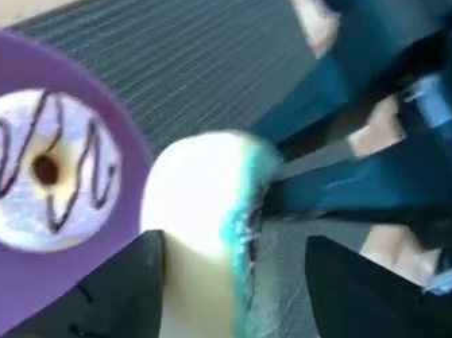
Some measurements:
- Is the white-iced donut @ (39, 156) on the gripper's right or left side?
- left
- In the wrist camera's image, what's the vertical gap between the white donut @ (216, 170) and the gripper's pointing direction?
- 18 millimeters up
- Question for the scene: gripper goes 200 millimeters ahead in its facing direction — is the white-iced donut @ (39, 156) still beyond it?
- nope
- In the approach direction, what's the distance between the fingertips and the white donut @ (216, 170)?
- 10 millimeters
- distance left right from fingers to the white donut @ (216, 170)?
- 6 millimeters left
